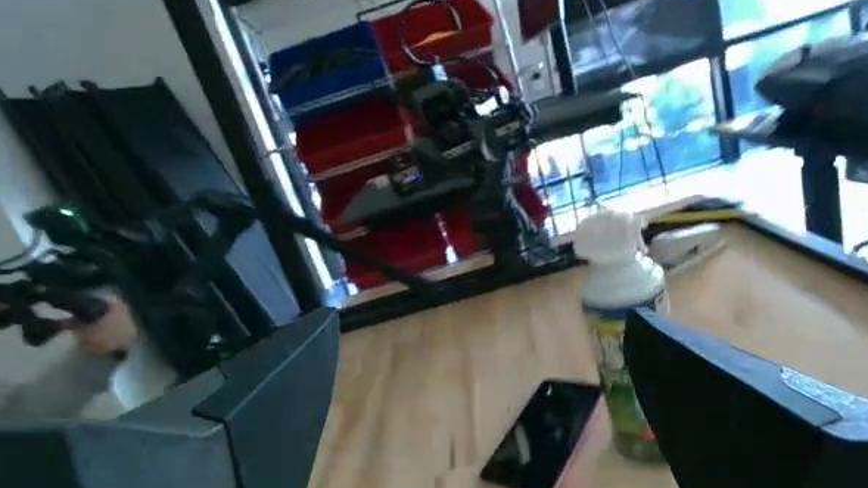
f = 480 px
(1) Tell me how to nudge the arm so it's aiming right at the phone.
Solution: Right by 2.4 in / down by 10.9 in
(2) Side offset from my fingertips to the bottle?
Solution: Right by 4.7 in
